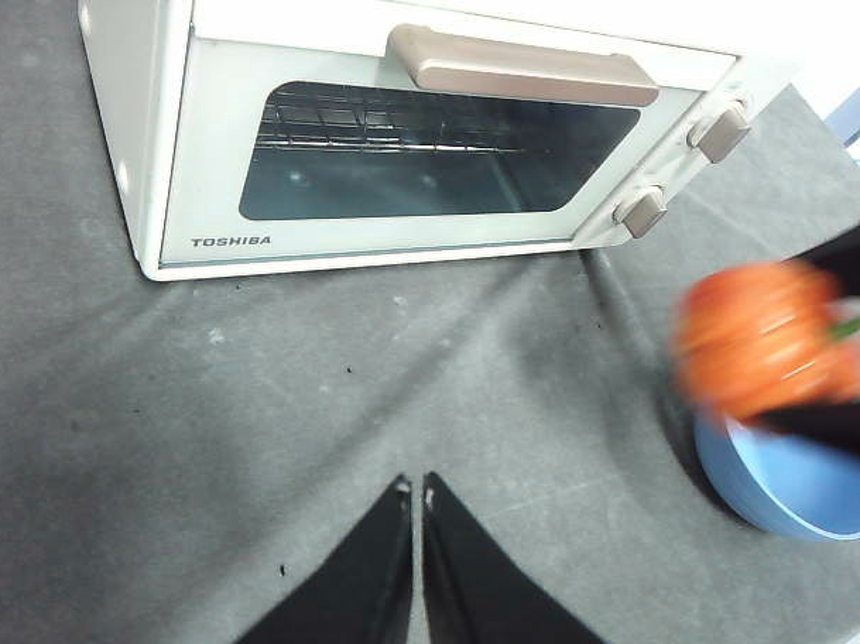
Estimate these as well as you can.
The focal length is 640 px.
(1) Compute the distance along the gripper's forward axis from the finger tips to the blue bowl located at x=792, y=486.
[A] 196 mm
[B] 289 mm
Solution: B
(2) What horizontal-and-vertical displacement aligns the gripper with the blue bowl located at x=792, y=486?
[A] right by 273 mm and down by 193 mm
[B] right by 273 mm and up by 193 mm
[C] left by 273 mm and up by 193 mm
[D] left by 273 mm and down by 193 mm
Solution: A
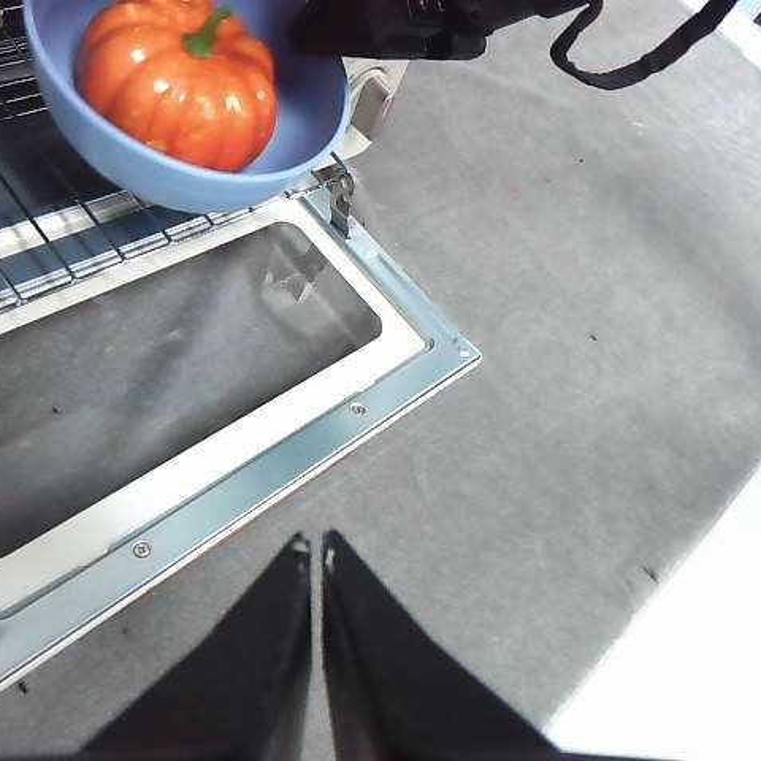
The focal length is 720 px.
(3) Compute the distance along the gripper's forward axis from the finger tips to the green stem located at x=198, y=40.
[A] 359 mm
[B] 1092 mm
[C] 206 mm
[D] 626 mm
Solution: C
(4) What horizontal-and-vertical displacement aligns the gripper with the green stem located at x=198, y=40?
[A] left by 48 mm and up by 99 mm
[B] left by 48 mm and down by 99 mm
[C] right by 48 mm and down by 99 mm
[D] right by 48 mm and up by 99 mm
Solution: A
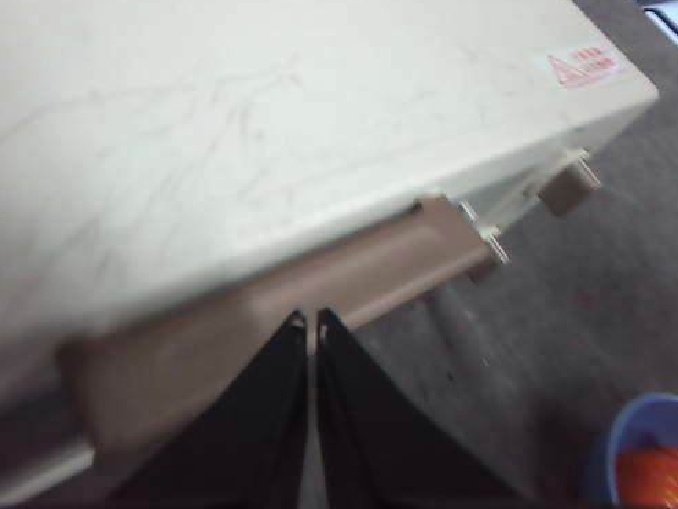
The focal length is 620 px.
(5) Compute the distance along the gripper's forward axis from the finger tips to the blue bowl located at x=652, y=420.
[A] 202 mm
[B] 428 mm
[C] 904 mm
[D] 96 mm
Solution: A
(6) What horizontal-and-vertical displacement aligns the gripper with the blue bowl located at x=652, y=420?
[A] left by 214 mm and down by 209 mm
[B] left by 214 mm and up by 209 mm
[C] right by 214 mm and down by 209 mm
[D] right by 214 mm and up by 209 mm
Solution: C
